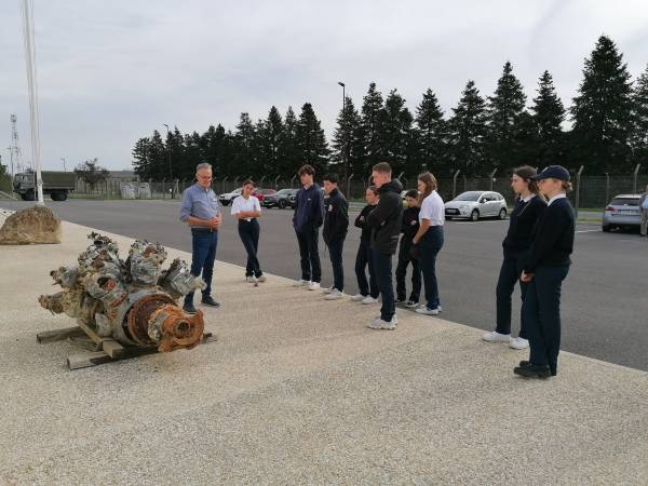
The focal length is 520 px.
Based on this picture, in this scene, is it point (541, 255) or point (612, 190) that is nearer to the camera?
point (541, 255)

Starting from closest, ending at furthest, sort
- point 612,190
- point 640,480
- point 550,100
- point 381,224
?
point 640,480, point 381,224, point 612,190, point 550,100

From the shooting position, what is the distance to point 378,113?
6875 centimetres

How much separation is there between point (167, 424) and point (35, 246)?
35.9 ft

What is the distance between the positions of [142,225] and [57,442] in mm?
18381

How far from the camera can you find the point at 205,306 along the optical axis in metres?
6.57

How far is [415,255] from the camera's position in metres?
6.37

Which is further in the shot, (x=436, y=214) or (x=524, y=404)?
(x=436, y=214)

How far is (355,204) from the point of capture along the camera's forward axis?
1618 inches

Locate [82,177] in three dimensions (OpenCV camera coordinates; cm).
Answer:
(-3672, -994, 7962)

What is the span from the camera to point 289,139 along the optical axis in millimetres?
77500

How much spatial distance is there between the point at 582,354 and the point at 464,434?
225 cm

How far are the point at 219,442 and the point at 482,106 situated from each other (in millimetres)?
66756

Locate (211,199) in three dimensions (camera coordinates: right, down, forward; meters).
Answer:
(-1.39, -0.54, 6.45)

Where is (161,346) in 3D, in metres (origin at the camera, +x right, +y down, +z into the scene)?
(-1.28, 0.81, 4.12)

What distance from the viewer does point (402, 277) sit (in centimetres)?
703

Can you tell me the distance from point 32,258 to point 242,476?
966 centimetres

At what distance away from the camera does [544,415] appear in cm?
354

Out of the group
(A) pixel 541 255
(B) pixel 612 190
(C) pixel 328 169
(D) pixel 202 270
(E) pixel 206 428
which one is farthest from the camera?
(C) pixel 328 169

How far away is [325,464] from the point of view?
292cm

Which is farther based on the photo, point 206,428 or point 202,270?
point 202,270

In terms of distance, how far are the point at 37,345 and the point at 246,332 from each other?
1998 millimetres

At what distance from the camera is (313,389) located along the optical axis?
3.95 metres
